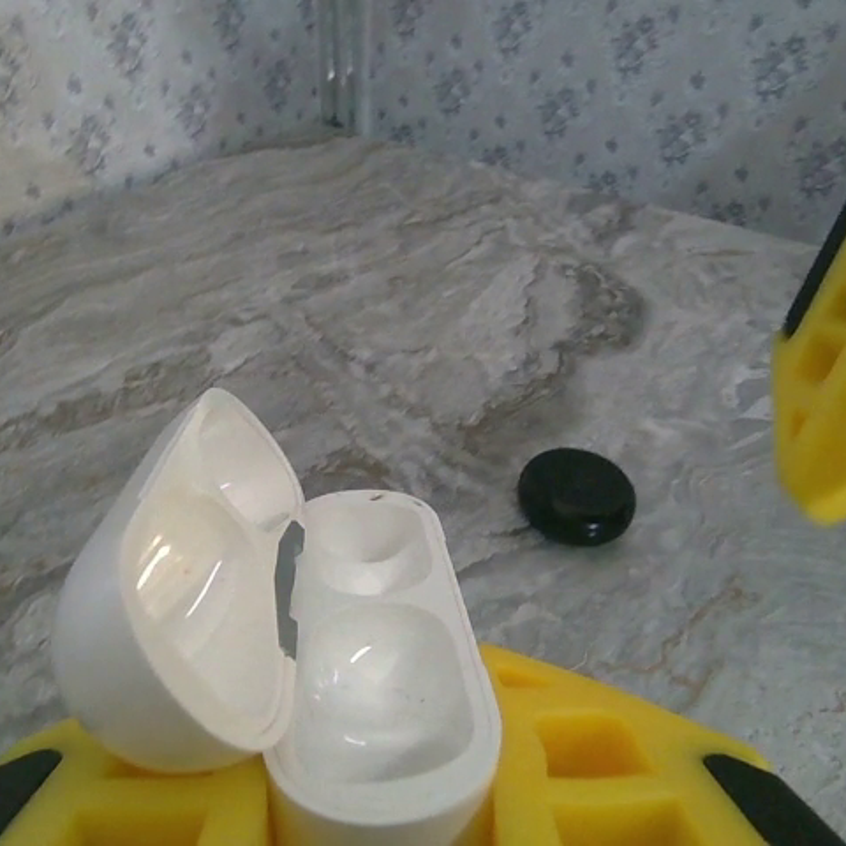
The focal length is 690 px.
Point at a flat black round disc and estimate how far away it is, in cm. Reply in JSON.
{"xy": [577, 497], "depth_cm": 28.9}
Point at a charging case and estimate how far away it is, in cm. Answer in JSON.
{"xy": [371, 705], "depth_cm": 6.3}
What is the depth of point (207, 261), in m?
0.474
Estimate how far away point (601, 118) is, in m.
0.624
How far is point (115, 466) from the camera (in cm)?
32.2
